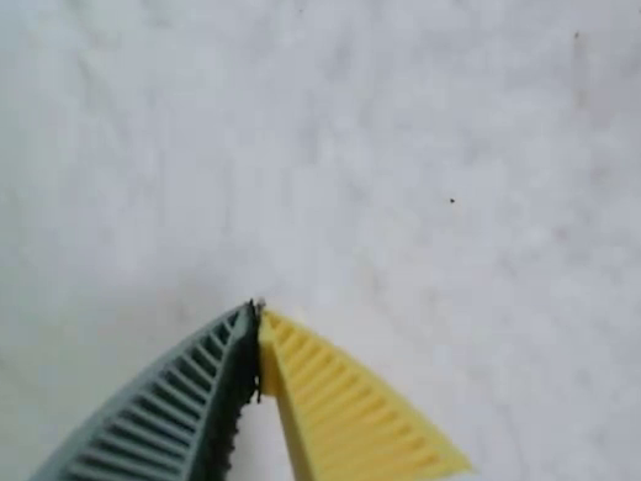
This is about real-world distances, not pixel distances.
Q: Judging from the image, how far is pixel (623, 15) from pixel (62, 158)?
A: 0.167 m
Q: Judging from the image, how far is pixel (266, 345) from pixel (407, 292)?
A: 0.048 m
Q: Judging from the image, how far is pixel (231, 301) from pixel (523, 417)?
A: 0.080 m
